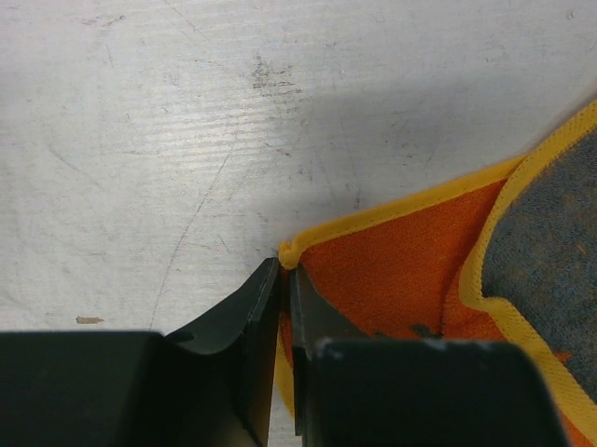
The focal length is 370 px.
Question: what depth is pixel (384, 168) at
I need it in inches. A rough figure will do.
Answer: Roughly 6 inches.

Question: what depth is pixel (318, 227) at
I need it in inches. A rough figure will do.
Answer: Roughly 6 inches.

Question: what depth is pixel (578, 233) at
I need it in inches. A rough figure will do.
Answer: Roughly 5 inches.

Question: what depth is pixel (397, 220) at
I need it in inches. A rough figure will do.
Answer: Roughly 6 inches.

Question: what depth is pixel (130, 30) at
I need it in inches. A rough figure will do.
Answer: Roughly 5 inches.

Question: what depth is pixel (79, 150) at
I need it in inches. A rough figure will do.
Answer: Roughly 6 inches.

